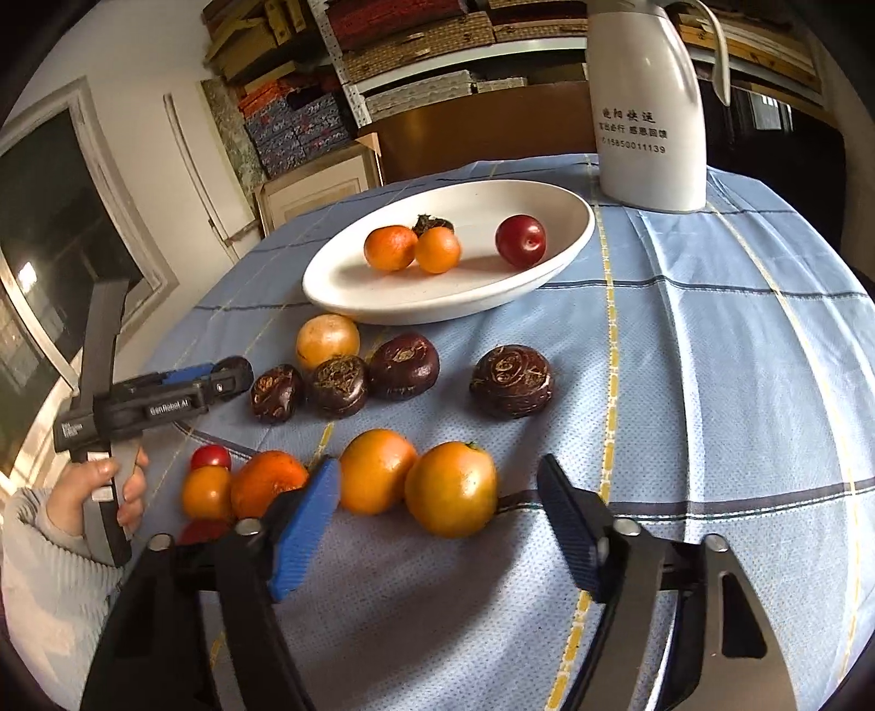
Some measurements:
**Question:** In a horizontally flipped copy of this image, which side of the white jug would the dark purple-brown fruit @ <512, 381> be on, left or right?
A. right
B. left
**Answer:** A.

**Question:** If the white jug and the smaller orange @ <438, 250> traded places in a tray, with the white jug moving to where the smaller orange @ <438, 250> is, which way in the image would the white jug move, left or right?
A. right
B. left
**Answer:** B.

